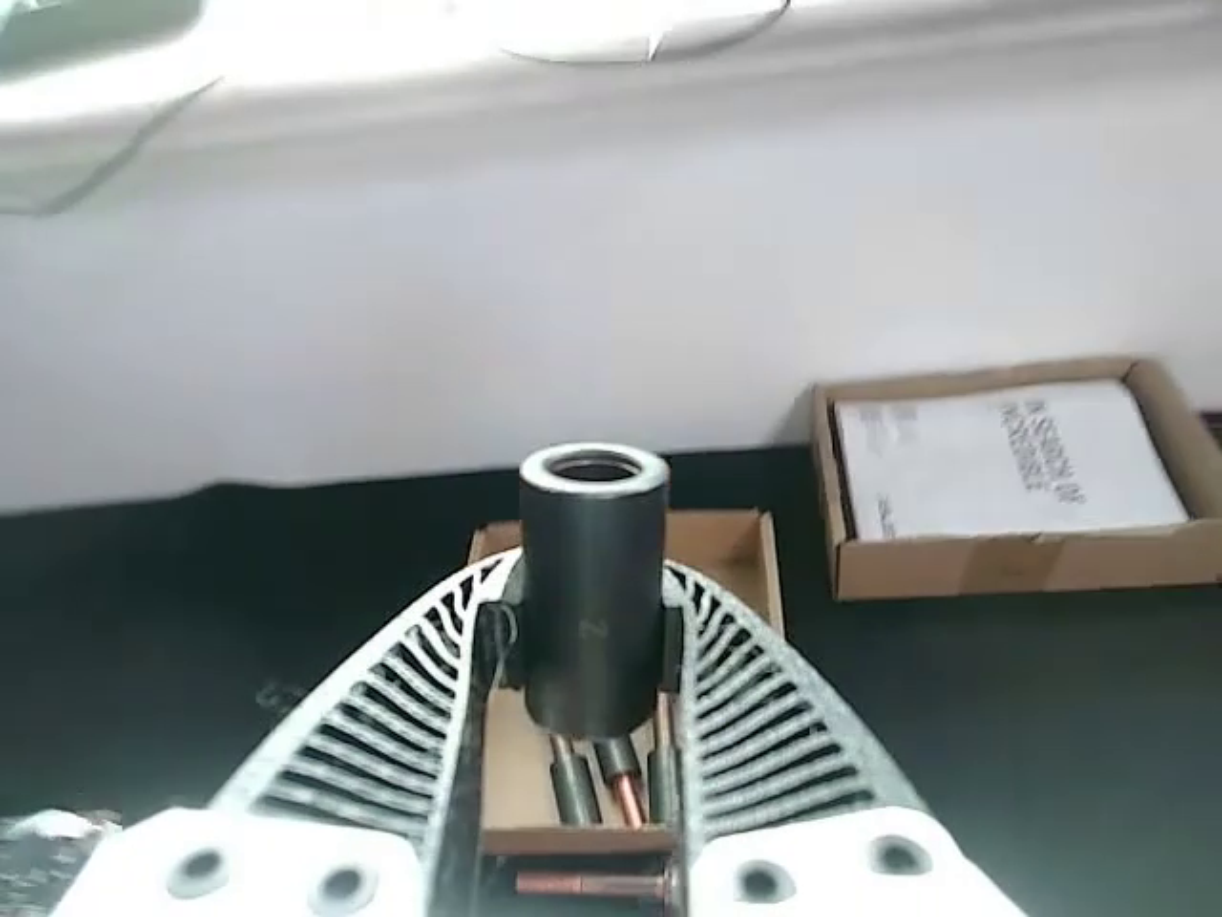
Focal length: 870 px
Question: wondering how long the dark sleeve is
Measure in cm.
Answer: close to 4.1 cm

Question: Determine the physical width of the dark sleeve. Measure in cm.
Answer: Maybe 1.9 cm.

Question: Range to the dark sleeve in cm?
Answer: It's roughly 11.1 cm from the lens.

